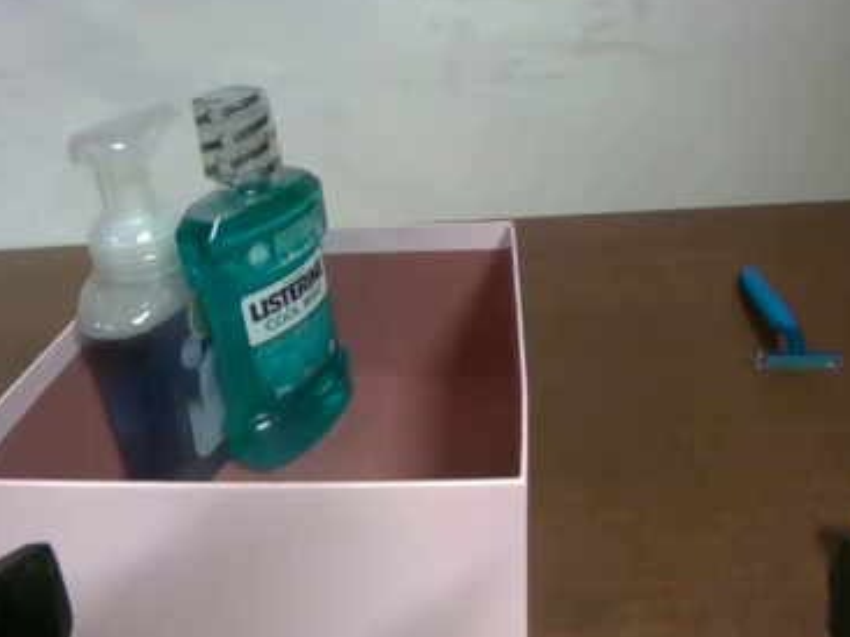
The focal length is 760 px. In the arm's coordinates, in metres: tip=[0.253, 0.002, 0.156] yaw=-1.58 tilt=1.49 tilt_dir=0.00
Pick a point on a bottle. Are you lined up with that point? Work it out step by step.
Bottle: at (251, 231)
Where the gripper would land if lowered vertically: below the image
Offset right in the image ≈ -0.078 m
Offset up in the image ≈ 0.223 m
Image right, in the arm's axes = (cos(yaw), sin(yaw)) = (cos(-1.58), sin(-1.58)) = (-0.009, -1.000)
Image up, in the arm's axes = (-sin(yaw), cos(yaw)) = (1.000, -0.009)
Move = offset right * image right + offset up * image up = -0.078 * (-0.009, -1.000) + 0.223 * (1.000, -0.009) = (0.224, 0.076) m
Goal = tip + move = (0.253, 0.002) + (0.224, 0.076) = (0.477, 0.078) m
Distance to move = sqrt(0.224^2 + 0.076^2) = 0.237 m
Lined up (within 0.02 m)? 0.237 >= 0.02, so no
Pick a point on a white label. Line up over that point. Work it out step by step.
White label: at (277, 308)
Where the gripper would land if lowered vertically: below the image
Offset right in the image ≈ -0.074 m
Offset up in the image ≈ 0.225 m
Image right, in the arm's axes = (cos(yaw), sin(yaw)) = (cos(-1.58), sin(-1.58)) = (-0.009, -1.000)
Image up, in the arm's axes = (-sin(yaw), cos(yaw)) = (1.000, -0.009)
Move = offset right * image right + offset up * image up = -0.074 * (-0.009, -1.000) + 0.225 * (1.000, -0.009) = (0.226, 0.072) m
Goal = tip + move = (0.253, 0.002) + (0.226, 0.072) = (0.479, 0.074) m
Distance to move = sqrt(0.226^2 + 0.072^2) = 0.237 m
Already lined up (within 0.02 m)? 0.237 >= 0.02, so no
